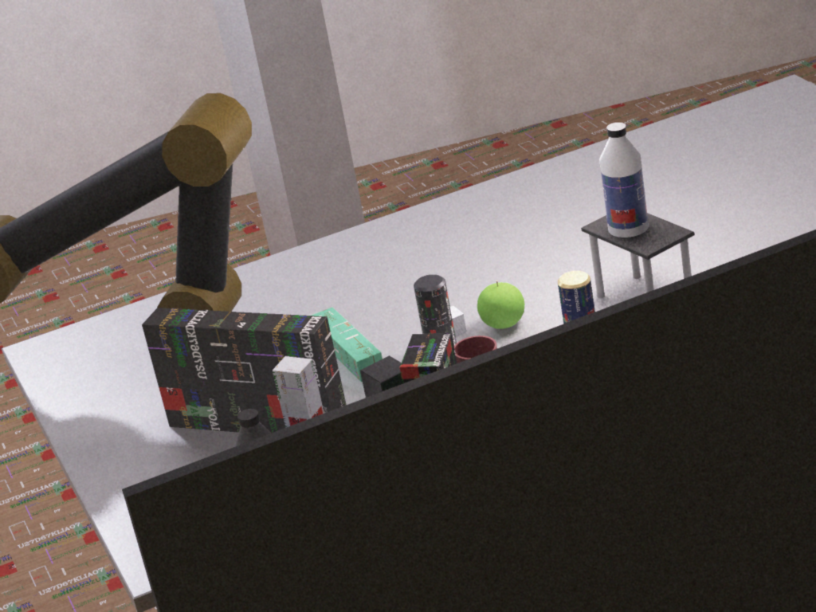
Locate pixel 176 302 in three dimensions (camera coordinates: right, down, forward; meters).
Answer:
(-0.383, -0.006, 3.091)

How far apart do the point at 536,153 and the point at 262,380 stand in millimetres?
2723

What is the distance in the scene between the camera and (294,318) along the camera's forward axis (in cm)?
286.2

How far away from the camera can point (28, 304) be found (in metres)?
5.18

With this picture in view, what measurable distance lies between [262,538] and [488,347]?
2.341ft

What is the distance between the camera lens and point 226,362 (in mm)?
2904

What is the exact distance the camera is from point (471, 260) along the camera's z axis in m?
3.35

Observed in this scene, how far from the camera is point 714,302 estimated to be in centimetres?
243.3

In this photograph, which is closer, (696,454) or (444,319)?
(696,454)

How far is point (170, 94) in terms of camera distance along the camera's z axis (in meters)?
5.39

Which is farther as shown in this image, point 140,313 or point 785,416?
point 140,313

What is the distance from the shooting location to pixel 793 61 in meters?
5.76

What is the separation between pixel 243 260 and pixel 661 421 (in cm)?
284.7

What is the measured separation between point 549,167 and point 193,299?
87.4 cm

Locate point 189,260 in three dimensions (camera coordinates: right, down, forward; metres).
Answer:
(-0.359, -0.075, 3.063)

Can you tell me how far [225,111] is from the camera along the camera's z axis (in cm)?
296.1

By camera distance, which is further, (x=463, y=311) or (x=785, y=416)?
(x=463, y=311)
